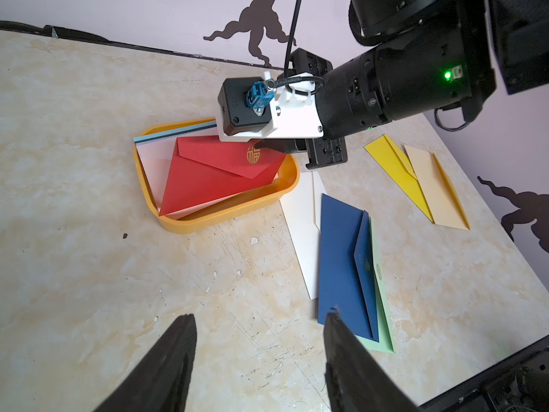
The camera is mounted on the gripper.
Answer false or true: the pale green envelope at (383, 345) is to the left of the red envelope at (200, 182). Answer: false
If this photo were mirrored left-to-right, would the pale green envelope at (383, 345) appear on the right or left of the red envelope at (200, 182)? Answer: left
